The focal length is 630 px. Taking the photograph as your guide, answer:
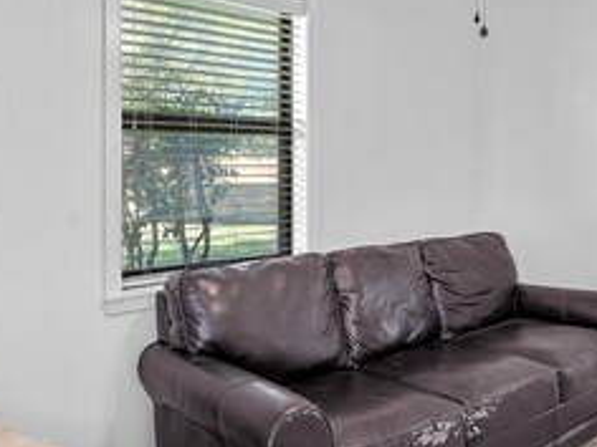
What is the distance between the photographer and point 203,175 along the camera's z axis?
2834 mm

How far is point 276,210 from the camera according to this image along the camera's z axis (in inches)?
122

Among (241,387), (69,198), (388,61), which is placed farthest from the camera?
(388,61)

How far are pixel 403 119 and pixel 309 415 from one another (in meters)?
2.13

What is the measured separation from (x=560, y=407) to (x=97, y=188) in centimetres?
207

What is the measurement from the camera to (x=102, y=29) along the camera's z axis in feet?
7.84

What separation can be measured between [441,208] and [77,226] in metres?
2.18

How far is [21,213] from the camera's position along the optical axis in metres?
2.28

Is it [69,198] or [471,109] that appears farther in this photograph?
[471,109]

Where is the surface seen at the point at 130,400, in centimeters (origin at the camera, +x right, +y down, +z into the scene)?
(-65, 67, 260)

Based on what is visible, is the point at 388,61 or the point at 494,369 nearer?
the point at 494,369

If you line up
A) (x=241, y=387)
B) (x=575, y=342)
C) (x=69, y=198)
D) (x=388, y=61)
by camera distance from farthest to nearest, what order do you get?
(x=388, y=61)
(x=575, y=342)
(x=69, y=198)
(x=241, y=387)

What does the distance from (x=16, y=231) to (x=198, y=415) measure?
35.6 inches

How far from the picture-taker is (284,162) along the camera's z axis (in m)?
3.10

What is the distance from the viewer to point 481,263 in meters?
3.32

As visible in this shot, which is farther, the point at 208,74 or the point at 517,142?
the point at 517,142

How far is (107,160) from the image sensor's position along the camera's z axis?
244 cm

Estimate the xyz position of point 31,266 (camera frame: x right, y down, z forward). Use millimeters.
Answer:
(-936, 135, 2313)

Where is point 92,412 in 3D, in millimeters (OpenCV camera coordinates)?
(-765, 693, 2503)

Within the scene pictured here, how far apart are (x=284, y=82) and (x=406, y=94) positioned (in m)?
0.84

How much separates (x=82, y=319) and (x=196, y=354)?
1.51 feet

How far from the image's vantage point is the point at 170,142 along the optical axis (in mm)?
2709

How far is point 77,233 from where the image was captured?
2409 mm
